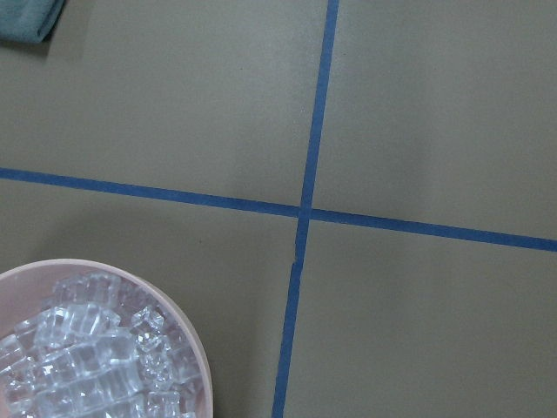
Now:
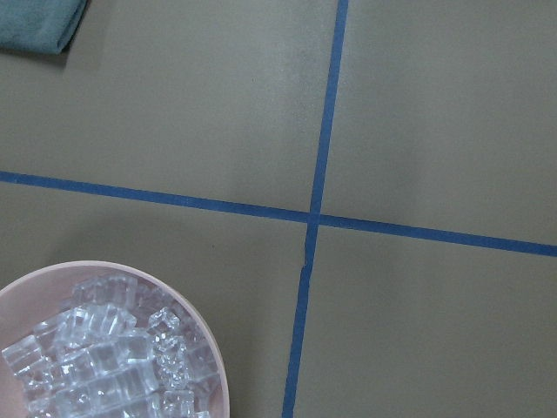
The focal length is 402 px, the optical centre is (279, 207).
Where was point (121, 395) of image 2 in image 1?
[103, 396]
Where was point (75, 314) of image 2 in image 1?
[55, 313]
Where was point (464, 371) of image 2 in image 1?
[459, 370]
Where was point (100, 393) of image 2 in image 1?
[82, 394]
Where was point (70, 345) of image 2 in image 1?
[51, 345]
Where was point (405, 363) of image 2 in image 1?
[398, 362]
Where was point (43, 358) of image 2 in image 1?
[24, 358]
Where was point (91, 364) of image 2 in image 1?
[73, 365]
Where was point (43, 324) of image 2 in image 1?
[25, 323]
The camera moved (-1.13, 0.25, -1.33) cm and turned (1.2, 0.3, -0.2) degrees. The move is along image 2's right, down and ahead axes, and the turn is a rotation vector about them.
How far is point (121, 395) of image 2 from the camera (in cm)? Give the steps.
Same point in image 1: (103, 396)
Lens distortion: small
Corrected for the turn = (103, 396) rotated by (-1.2, -0.3, 0.2) degrees = (98, 406)
Shift in x = 98 - 121 = -23 px
Pixels from centre = 98 - 279 = -181 px
Depth = (focal length * move right - pixels from centre * move ahead) / shift = (402 * (-1.13) - (-181) * (-1.33)) / (-23) = (-454.26 - 240.73) / (-23) = -694.99 / (-23) = 30.2 cm
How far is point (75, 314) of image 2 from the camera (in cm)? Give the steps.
Same point in image 1: (55, 313)
Lens distortion: small
Corrected for the turn = (55, 313) rotated by (-1.2, -0.3, 0.2) degrees = (51, 322)
Shift in x = 51 - 75 = -24 px
Pixels from centre = 51 - 279 = -228 px
Depth = (focal length * move right - pixels from centre * move ahead) / shift = (402 * (-1.13) - (-228) * (-1.33)) / (-24) = (-454.26 - 303.24) / (-24) = -757.5 / (-24) = 31.6 cm
